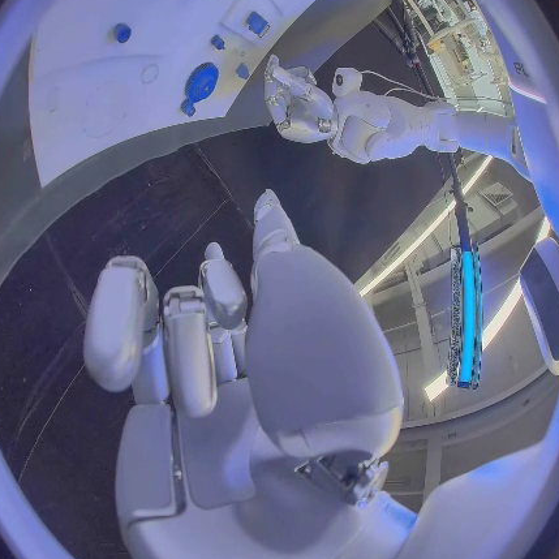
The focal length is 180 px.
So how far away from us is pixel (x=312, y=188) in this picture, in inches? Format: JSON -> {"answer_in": 39.6}
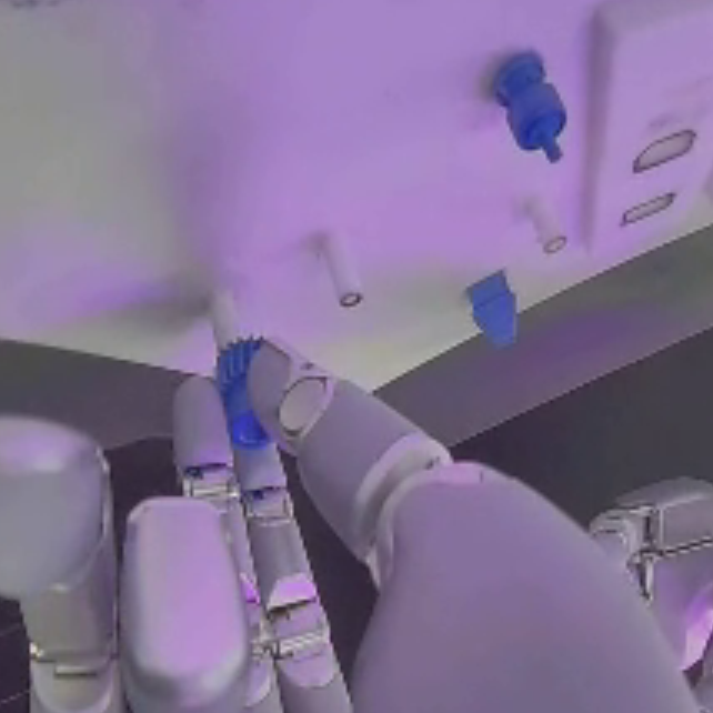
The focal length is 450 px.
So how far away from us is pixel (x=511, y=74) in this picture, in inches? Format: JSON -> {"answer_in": 4.1}
